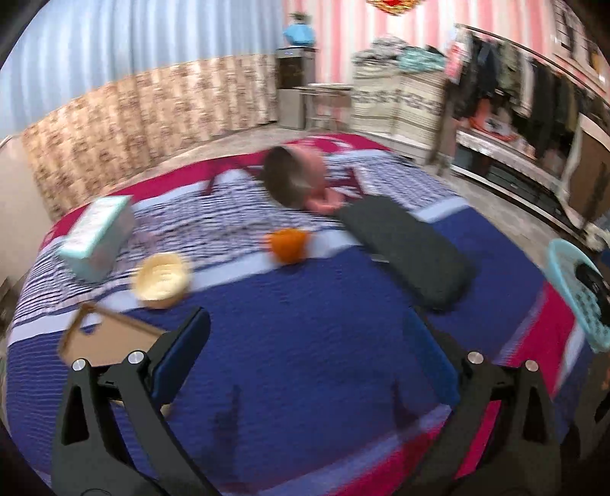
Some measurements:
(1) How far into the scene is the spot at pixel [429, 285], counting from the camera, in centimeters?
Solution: It's about 18.1 centimeters away.
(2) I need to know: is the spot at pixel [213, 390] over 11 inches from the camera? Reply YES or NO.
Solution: NO
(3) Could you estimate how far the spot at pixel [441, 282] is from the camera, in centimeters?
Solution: Looks like 18.2 centimeters.
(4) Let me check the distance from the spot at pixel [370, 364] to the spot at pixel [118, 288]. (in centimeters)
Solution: Roughly 24.6 centimeters.
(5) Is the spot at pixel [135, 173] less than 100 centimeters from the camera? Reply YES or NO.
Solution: NO
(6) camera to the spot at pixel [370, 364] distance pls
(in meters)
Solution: 0.145 meters or so.
